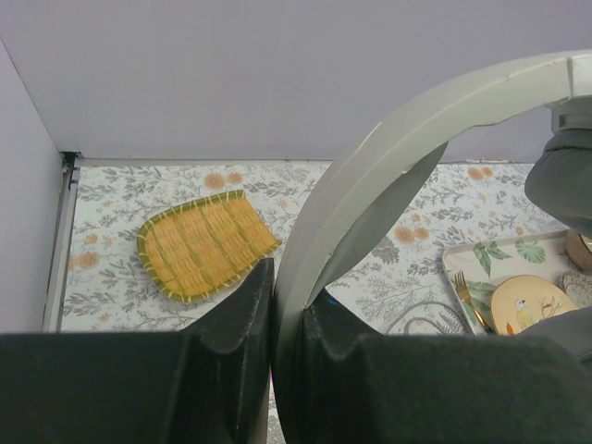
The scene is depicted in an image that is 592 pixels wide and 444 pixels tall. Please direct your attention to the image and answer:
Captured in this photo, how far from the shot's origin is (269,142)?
2.400 feet

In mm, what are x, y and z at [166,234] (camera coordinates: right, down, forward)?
(-202, 15, 602)

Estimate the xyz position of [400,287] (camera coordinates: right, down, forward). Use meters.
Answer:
(0.206, 0.113, 0.663)

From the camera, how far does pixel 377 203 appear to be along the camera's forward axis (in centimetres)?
10.5

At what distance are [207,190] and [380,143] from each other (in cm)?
61.8

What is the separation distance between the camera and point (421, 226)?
0.747m

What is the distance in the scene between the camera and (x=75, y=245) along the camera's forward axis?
22.81 inches

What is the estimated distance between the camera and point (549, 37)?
2.044 ft

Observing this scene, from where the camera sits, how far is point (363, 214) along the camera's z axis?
10.5 centimetres

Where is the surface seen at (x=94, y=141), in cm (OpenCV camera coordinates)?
(-35.3, -15.3, 65.4)

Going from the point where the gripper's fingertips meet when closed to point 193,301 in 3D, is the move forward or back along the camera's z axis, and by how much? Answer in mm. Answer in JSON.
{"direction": "forward", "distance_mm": 390}

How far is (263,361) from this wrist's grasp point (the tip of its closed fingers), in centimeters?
6.0

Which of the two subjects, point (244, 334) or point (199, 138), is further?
point (199, 138)

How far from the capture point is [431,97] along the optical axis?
0.097 meters

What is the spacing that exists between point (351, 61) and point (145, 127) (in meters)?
0.376

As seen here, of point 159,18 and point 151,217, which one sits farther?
point 151,217

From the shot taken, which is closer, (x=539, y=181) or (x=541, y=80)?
(x=541, y=80)

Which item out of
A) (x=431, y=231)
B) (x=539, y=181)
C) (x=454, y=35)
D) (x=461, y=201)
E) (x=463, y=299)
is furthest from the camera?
(x=461, y=201)

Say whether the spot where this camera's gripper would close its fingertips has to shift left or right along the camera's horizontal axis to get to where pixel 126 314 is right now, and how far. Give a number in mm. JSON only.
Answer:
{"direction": "left", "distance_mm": 243}

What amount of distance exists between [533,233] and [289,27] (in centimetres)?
68.4

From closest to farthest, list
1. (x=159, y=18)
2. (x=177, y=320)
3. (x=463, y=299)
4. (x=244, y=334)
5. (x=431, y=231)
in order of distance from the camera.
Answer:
(x=244, y=334)
(x=159, y=18)
(x=177, y=320)
(x=463, y=299)
(x=431, y=231)

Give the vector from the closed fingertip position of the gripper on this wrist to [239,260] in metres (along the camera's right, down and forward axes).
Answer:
(-0.081, 0.040, 0.453)

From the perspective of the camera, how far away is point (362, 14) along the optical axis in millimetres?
534

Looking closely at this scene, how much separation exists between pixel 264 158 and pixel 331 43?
275 millimetres

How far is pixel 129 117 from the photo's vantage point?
24.55 inches

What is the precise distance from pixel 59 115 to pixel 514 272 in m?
0.891

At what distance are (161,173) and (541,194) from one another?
0.653 meters
